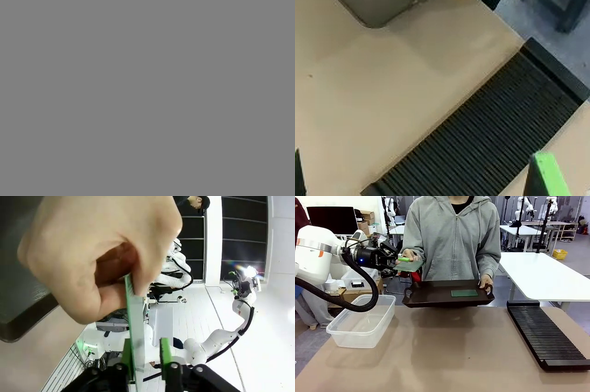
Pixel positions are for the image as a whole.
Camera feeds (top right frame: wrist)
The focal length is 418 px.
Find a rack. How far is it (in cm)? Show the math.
Position in the image: (485, 151)
Endpoints: (449, 116), (510, 181)
Apparent size = √((510 − 449)² + (181 − 116)²) = 89 px
Real size ≈ 17.5 cm
Depth = focal length × real size ÷ apparent size = 418 × 17.5 ÷ 89 = 82.2 cm
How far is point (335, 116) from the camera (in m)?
0.838
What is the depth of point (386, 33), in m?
0.924
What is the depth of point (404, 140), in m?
0.816
